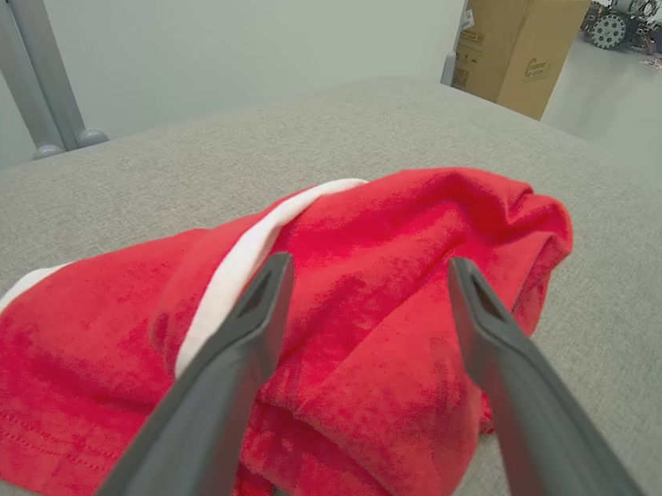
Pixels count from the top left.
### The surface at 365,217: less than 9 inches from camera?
Yep.

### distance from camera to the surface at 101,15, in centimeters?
About 50.5 centimeters.

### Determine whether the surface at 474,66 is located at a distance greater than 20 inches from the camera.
Yep.

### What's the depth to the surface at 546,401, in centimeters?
About 6.6 centimeters.

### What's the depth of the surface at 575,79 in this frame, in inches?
About 61.3 inches.

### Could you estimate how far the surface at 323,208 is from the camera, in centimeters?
About 15.6 centimeters.

